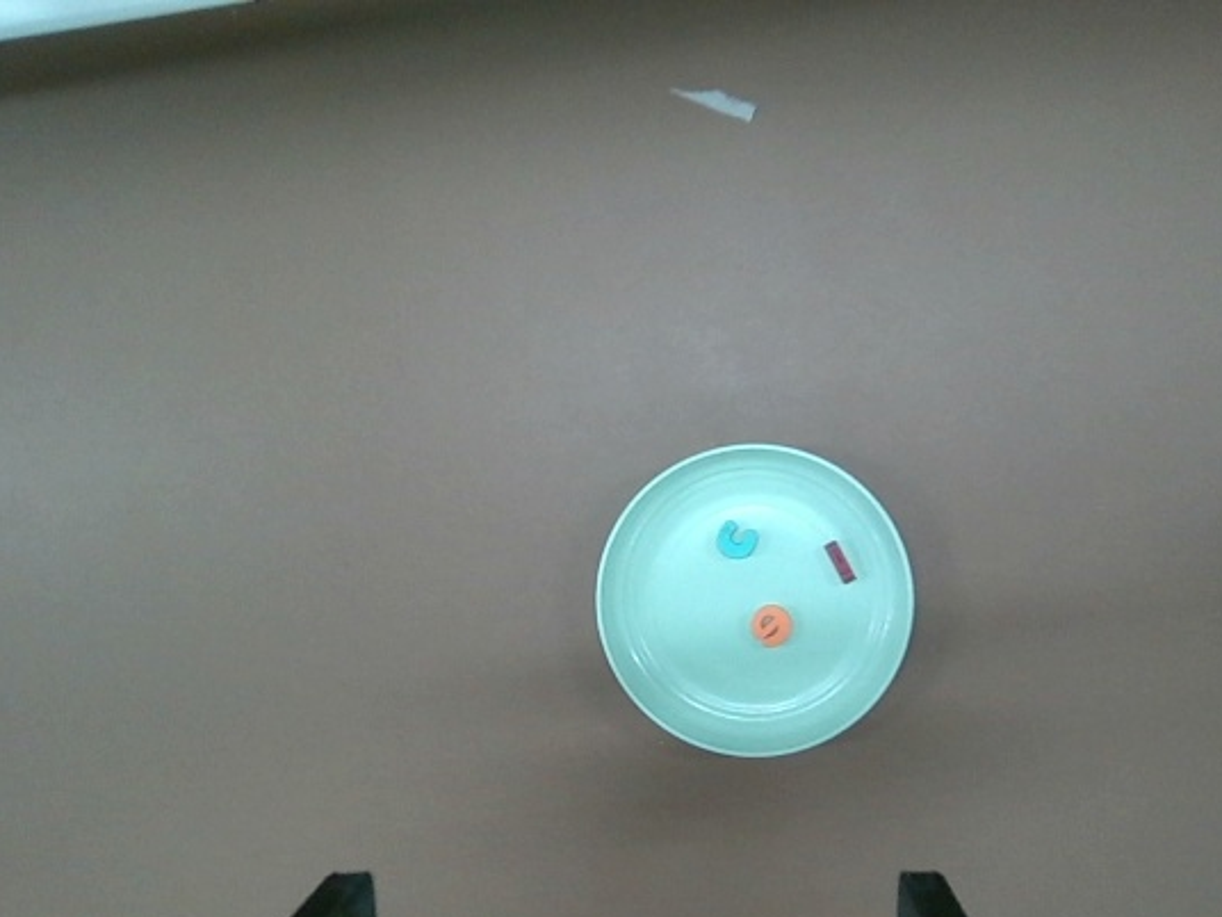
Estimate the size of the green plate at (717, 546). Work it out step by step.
Actual span ≈ 19.7 cm
Opposite edges: (598, 601), (913, 601)
Span in pixels = 913 - 598 = 315 px
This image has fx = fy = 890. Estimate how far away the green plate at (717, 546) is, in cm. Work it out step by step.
Distance = focal length * actual span / span in pixels = 890 * 19.7 / 315 = 55.7 cm
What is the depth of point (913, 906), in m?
0.138
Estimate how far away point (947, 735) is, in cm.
57.7
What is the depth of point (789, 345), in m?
0.560
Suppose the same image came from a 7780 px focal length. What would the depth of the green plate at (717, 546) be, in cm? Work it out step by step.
Distance = focal length * actual span / span in pixels = 7780 * 19.7 / 315 = 486.6 cm
